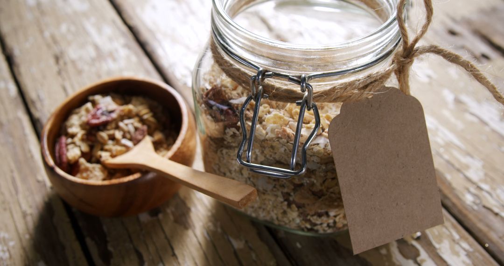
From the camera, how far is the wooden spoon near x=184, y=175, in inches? approximately 14.8 inches
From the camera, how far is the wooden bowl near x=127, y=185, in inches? approximately 15.3 inches
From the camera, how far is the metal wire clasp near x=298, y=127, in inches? approximately 12.9 inches
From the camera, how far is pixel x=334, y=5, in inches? approximately 16.7 inches
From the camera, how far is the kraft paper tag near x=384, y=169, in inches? approximately 13.7 inches
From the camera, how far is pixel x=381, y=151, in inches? approximately 13.6 inches
